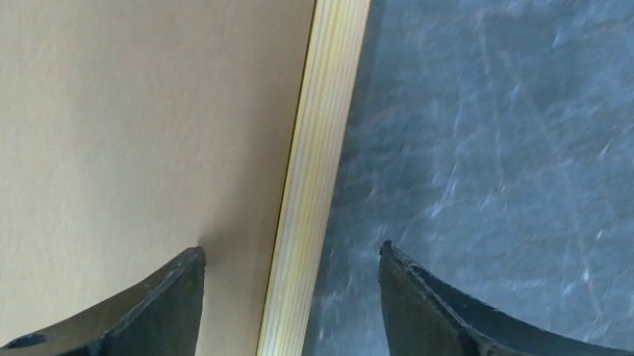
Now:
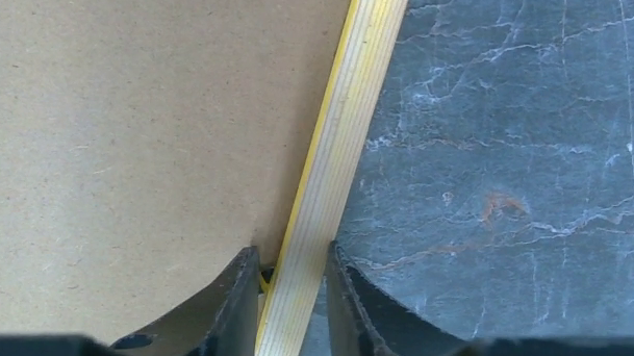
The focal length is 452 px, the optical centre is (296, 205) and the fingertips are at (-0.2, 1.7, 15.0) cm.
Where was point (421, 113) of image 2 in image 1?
[369, 269]
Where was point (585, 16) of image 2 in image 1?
[520, 165]
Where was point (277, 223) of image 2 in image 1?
out of view
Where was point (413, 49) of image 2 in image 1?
[354, 215]
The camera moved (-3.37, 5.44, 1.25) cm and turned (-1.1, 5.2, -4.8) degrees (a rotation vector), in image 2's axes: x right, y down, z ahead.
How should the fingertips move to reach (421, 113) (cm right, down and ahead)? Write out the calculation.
Match in image 1: (369, 269)
Lens distortion: small
Corrected for the turn = (369, 269) rotated by (1.1, -5.2, 4.8) degrees = (322, 264)
Parallax in y = 264 - 113 = 151 px
Pixels from centre = 264 - 205 = 59 px
Depth = (focal length * move down - pixels from centre * move ahead) / parallax = (452 * 5.44 - 59 * 1.25) / 151 = (2458.88 - 73.75) / 151 = 2385.13 / 151 = 15.8 cm
Right of the camera = (x - centre x) * depth / focal length = (421 - 296) * 15.8 / 452 = 4.4 cm
Down from the camera = (y - centre y) * depth / focal length = (113 - 205) * 15.8 / 452 = -3.2 cm
From the fingertips = (right, down, depth) - fingertips = (4.4, -3.2, 15.8) - (-0.2, 1.7, 15.0) = (4.6, -4.9, 0.8) cm
If I closed now, would that point be between the fingertips? no
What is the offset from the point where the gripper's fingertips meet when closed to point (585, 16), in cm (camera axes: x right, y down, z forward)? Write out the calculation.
Match in image 1: (520, 165)
Lens distortion: small
Corrected for the turn = (520, 165) rotated by (1.1, -5.2, 4.8) degrees = (474, 175)
Parallax in y = 175 - 16 = 159 px
Pixels from centre = 175 - 205 = -30 px
Depth = (focal length * move down - pixels from centre * move ahead) / parallax = (452 * 5.44 - (-30) * 1.25) / 159 = (2458.88 - (-37.5)) / 159 = 2496.38 / 159 = 15.7 cm
Right of the camera ~ 10.2 cm
Down from the camera ~ -6.7 cm
From the fingertips = (right, down, depth) - fingertips = (10.2, -6.7, 15.7) - (-0.2, 1.7, 15.0) = (10.4, -8.4, 0.7) cm
If I closed now, would that point be between the fingertips? no
